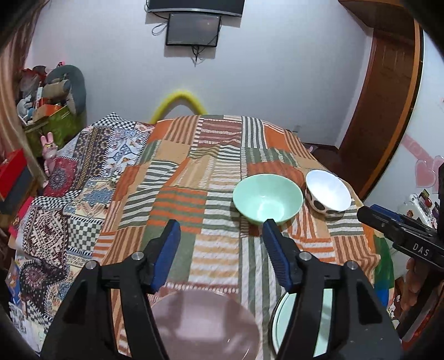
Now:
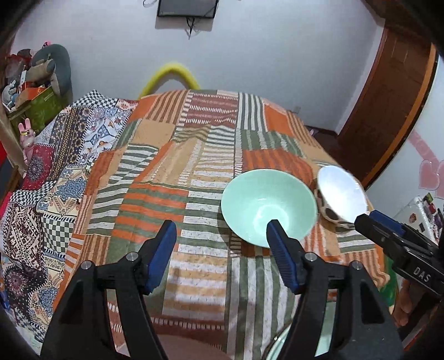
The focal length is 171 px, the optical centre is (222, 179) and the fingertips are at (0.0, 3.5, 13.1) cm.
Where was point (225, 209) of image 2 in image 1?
[235, 202]
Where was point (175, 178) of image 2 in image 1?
[196, 183]
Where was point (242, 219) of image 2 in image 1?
[248, 209]
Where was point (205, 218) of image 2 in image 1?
[221, 210]
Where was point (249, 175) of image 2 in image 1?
[253, 178]
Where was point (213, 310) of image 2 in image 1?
[229, 276]
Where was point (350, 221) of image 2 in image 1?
[337, 210]
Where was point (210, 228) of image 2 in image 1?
[224, 217]
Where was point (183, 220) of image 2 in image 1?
[204, 212]
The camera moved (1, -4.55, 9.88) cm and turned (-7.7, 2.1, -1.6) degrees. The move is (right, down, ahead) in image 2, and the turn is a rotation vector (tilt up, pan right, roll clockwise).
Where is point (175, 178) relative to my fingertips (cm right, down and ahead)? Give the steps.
Same point in image 1: (196, 183)
Lens distortion: small
Without the rotation = (196, 183) rotated by (7.7, -2.1, 1.6) degrees = (190, 159)
Disparity in y = 159 - 178 = -19 px
Pixels from centre = 159 - 179 = -20 px
Depth = (focal length * move down - pixels from centre * move ahead) / disparity = (171 * (-4.55) - (-20) * 9.88) / (-19) = (-778.05 - (-197.6)) / (-19) = -580.45 / (-19) = 30.6 cm
Right of the camera ~ -8.6 cm
Down from the camera ~ -0.1 cm
Offset = (right, down, depth) - fingertips = (-8.6, -0.1, 30.6) - (0.0, 3.5, 13.1) = (-8.6, -3.6, 17.5) cm
If I closed now, would that point be between the fingertips? no
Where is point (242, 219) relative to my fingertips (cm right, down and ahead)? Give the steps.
Same point in image 1: (248, 209)
Lens distortion: small
Without the rotation = (248, 209) rotated by (7.7, -2.1, 1.6) degrees = (241, 186)
Disparity in y = 186 - 219 = -33 px
Pixels from centre = 186 - 179 = 7 px
Depth = (focal length * move down - pixels from centre * move ahead) / disparity = (171 * (-4.55) - 7 * 9.88) / (-33) = (-778.05 - 69.16) / (-33) = -847.21 / (-33) = 25.7 cm
Right of the camera ~ 3.0 cm
Down from the camera ~ 6.2 cm
Offset = (right, down, depth) - fingertips = (3.0, 6.2, 25.7) - (0.0, 3.5, 13.1) = (3.0, 2.7, 12.6) cm
If I closed now, would that point be between the fingertips? no
